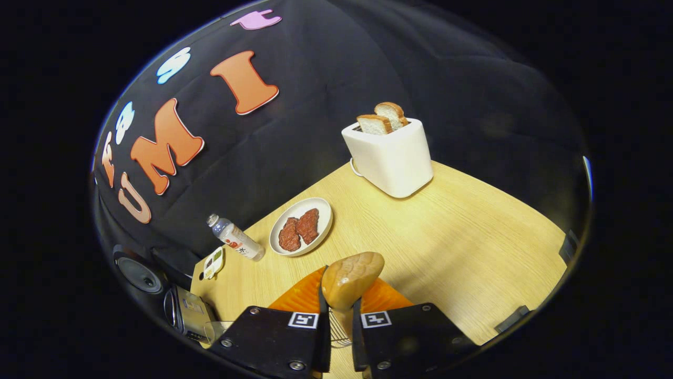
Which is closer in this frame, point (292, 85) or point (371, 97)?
point (292, 85)

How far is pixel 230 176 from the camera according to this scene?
0.514 m

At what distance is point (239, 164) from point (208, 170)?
12.7cm

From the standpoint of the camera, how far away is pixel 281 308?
7.2cm

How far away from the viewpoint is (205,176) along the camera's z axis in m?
0.471

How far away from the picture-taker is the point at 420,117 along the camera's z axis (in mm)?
561

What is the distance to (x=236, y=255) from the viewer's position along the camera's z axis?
487mm

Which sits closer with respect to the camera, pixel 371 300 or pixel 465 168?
pixel 371 300

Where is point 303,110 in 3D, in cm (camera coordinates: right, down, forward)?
(-11.6, -31.5, 50.0)

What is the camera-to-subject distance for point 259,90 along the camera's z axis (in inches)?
16.11

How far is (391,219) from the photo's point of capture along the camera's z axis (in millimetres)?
319

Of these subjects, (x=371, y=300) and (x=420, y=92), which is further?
(x=420, y=92)

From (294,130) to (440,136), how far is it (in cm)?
56.2

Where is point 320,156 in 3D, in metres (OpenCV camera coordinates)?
(-0.062, -0.153, 0.603)

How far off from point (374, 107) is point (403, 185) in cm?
44.2

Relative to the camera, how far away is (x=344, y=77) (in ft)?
1.545

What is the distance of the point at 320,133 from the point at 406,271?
536 mm
